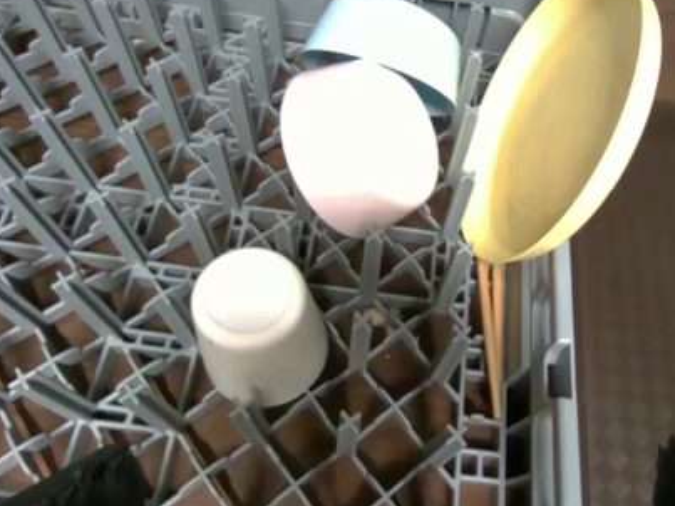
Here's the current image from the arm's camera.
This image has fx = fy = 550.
* **distance from camera to the plate at pixel (566, 116):** 33.9 centimetres
* **TCP lateral offset to the plate at pixel (566, 116):** right by 10.8 centimetres
* **EE vertical move in image to aim at the plate at pixel (566, 116):** up
